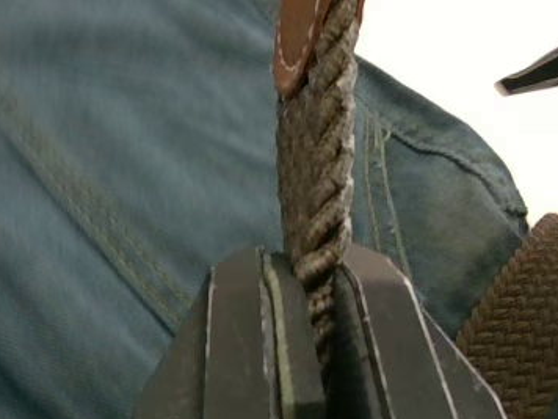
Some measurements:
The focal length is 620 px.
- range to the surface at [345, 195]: 8 centimetres
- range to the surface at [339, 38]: 8 centimetres
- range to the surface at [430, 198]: 23 centimetres
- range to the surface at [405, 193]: 23 centimetres
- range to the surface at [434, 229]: 22 centimetres
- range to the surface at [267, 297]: 7 centimetres
